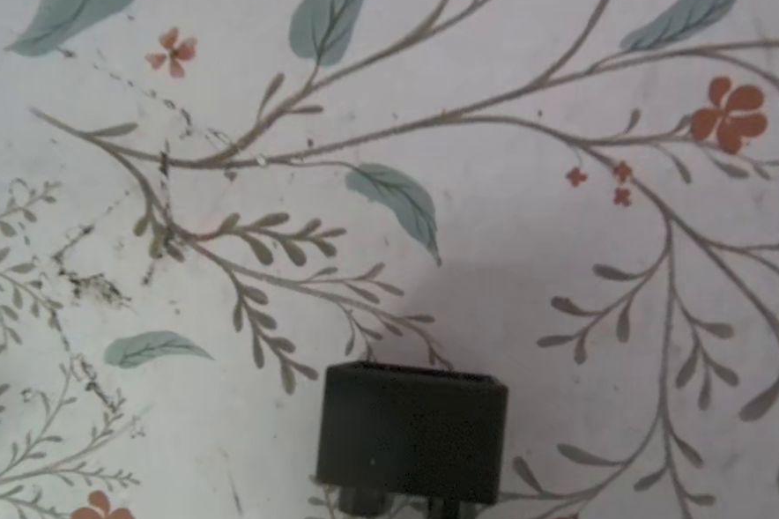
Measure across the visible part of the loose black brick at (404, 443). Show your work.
Actual span ≈ 3.3 cm
Edges: (319, 434), (503, 455)
Span in pixels = √((503 - 319)² + (455 - 434)²) = 185 px
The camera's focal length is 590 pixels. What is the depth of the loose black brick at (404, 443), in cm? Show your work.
Distance from the camera = focal length × actual span / span in pixels = 590 × 3.3 / 185 = 10.5 cm
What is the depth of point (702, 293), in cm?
13.1
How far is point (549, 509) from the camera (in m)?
0.132
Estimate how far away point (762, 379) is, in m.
0.130
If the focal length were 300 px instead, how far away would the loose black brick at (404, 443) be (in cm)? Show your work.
Distance from the camera = focal length × actual span / span in pixels = 300 × 3.3 / 185 = 5.4 cm
